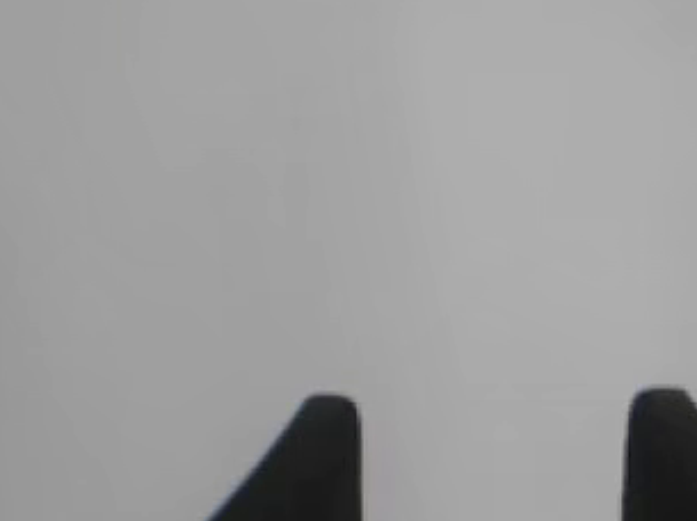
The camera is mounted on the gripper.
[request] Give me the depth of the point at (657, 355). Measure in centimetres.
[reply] 40.4cm
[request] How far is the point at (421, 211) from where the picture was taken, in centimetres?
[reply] 45.4cm
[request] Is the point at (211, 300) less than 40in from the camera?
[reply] yes
